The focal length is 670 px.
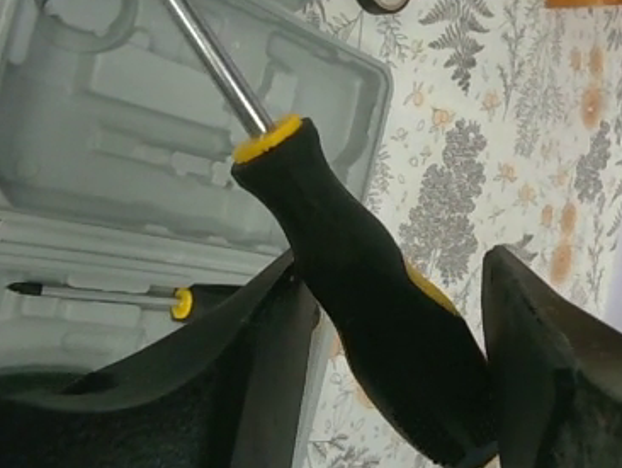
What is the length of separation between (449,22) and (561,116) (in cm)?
17.4

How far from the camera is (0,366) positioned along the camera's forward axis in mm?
286

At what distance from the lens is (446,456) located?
0.405ft

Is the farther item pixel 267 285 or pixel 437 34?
pixel 437 34

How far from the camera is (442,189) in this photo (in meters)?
0.459

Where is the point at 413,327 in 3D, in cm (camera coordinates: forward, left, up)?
(12.1, -1.9, -1.7)

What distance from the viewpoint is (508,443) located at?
0.086 meters

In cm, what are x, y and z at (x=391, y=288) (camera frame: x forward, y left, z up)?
(12.0, -1.5, -1.0)

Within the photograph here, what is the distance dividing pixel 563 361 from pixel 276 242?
0.286 metres

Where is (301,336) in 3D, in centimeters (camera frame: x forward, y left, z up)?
(10.4, 0.1, -1.5)

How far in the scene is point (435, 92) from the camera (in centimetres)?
43.6

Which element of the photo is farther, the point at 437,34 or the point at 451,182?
the point at 451,182

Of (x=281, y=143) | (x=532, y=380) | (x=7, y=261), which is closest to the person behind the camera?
(x=532, y=380)

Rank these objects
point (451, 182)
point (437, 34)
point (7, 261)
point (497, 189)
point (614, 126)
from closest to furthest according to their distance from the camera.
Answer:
point (7, 261)
point (437, 34)
point (451, 182)
point (497, 189)
point (614, 126)

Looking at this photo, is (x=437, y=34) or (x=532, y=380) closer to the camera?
(x=532, y=380)

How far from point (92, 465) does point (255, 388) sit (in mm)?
30

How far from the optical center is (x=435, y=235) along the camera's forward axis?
462mm

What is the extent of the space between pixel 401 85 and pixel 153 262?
19.9 cm

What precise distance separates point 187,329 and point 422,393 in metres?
0.047

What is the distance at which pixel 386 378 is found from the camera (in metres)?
0.123

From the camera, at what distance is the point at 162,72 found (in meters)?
0.294

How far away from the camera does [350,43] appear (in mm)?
382
